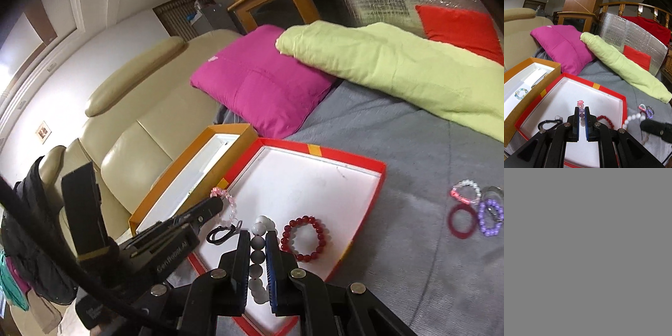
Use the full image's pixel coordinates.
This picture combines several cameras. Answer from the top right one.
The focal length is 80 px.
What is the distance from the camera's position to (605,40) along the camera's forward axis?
898mm

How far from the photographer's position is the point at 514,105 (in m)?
0.159

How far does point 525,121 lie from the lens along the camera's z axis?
147 mm

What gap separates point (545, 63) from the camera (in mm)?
310

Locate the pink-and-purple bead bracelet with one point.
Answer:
[581, 109]

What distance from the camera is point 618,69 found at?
1.396 feet

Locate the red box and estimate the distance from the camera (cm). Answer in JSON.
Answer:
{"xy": [608, 90], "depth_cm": 28.8}

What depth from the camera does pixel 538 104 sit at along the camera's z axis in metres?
0.198

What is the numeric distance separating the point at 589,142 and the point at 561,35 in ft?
1.530

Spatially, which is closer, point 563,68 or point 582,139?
point 582,139

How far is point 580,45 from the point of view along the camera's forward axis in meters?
0.401

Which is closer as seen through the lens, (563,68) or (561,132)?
(561,132)

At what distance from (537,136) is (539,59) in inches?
14.05

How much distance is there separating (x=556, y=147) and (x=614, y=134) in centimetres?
5.7

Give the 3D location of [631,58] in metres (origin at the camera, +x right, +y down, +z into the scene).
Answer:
(0.532, -0.309, 0.832)

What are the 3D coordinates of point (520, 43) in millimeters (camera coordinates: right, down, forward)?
(-355, -232, 272)

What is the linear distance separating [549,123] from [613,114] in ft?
0.646

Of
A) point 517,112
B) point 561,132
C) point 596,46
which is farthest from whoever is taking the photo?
point 596,46

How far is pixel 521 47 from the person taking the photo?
28.0 cm
